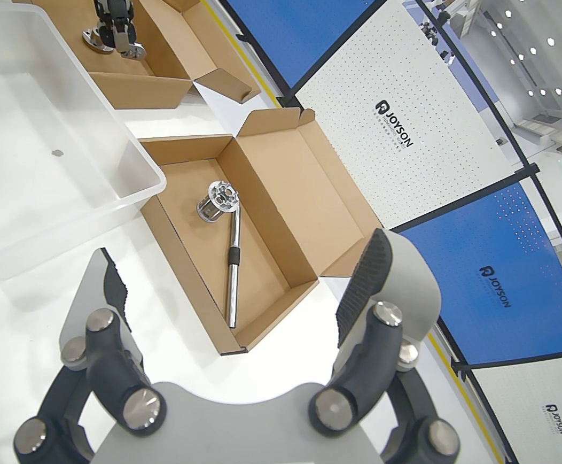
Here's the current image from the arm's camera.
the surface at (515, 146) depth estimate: 1.7 m.
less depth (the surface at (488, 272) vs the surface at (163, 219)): The surface at (163, 219).
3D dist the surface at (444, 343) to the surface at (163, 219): 2.7 m.
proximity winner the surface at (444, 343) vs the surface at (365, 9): The surface at (365, 9).
